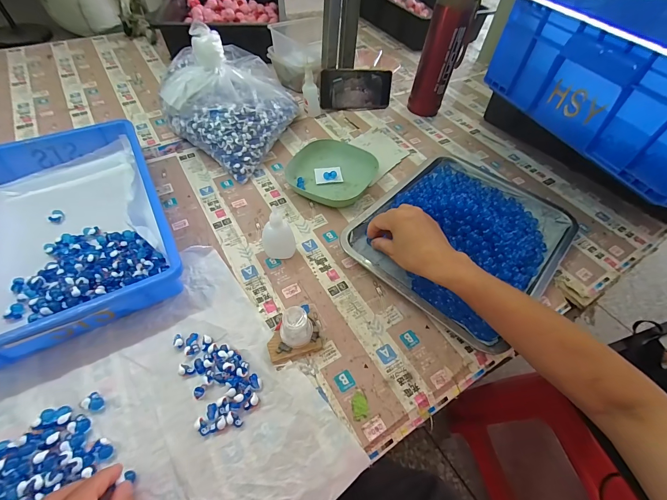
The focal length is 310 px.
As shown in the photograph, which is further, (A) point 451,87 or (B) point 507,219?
(A) point 451,87

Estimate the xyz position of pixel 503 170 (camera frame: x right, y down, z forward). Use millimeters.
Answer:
(328, -154, 601)

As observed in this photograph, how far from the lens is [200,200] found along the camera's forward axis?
1.697ft

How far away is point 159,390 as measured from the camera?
0.339 metres

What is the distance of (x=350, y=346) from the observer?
380 mm

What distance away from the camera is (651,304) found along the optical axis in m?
1.244

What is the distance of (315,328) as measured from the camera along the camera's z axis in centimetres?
38.0

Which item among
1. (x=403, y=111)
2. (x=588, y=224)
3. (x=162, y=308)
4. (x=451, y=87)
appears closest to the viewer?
(x=162, y=308)

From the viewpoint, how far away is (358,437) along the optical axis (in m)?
0.322

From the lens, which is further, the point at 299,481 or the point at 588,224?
the point at 588,224

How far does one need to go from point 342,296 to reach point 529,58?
0.512 m

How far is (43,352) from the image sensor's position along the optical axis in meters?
0.352

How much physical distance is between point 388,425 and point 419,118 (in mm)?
629

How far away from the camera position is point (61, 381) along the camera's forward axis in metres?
0.338

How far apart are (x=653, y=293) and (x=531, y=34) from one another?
4.436 ft

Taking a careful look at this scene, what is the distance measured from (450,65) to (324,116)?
27.4 cm

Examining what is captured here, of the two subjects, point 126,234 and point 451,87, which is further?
point 451,87

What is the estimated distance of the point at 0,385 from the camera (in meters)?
0.332

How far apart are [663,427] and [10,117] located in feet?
3.531

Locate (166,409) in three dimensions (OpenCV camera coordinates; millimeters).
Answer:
(-177, 169, 330)

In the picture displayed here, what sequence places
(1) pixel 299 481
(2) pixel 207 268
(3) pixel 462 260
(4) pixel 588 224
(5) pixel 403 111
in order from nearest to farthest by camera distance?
(1) pixel 299 481, (3) pixel 462 260, (2) pixel 207 268, (4) pixel 588 224, (5) pixel 403 111

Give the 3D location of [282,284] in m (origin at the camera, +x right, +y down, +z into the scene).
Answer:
(-0.071, 0.048, 0.429)

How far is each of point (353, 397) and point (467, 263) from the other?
20.0cm
